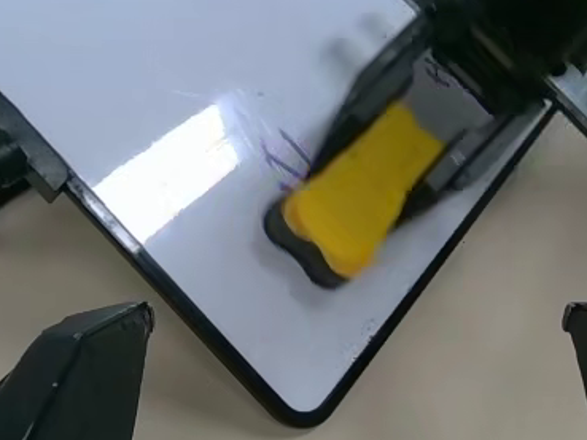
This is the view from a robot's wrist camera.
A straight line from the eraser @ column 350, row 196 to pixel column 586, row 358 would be five inches long.
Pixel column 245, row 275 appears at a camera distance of eight inches.
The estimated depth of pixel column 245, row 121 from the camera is eight inches.
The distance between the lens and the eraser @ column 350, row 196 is eight inches.
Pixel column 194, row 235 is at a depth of eight inches.
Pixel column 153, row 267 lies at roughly seven inches from the camera.
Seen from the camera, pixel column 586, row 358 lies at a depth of four inches.
